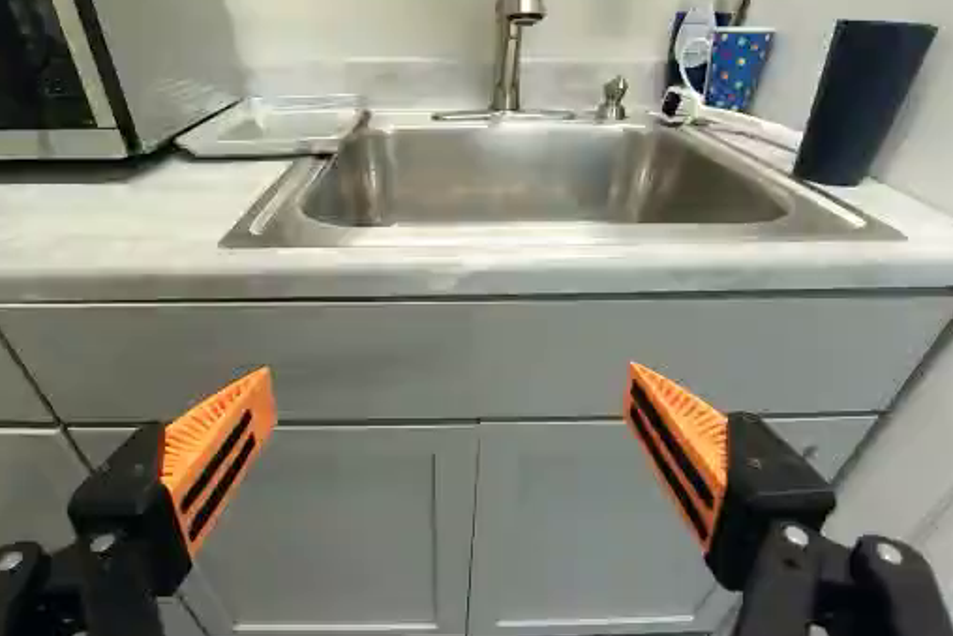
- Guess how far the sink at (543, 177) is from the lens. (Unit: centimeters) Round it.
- roughly 81 cm
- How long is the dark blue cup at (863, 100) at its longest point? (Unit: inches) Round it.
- roughly 7 in
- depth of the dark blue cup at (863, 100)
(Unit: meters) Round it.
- roughly 0.47 m
